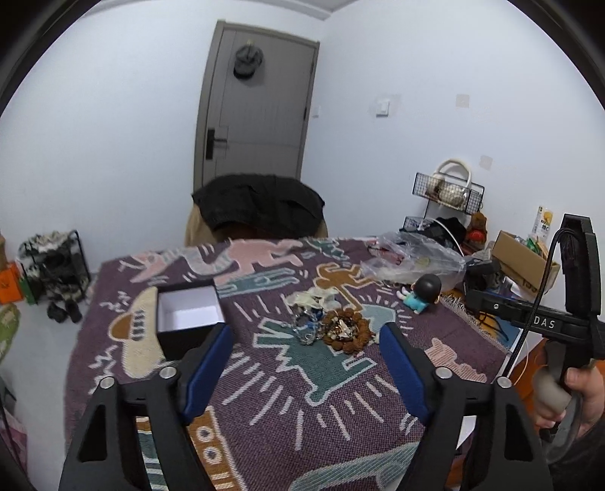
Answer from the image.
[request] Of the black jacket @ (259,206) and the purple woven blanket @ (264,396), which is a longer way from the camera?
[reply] black jacket
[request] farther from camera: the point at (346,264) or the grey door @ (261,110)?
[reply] grey door @ (261,110)
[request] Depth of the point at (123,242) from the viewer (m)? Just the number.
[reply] 1.40
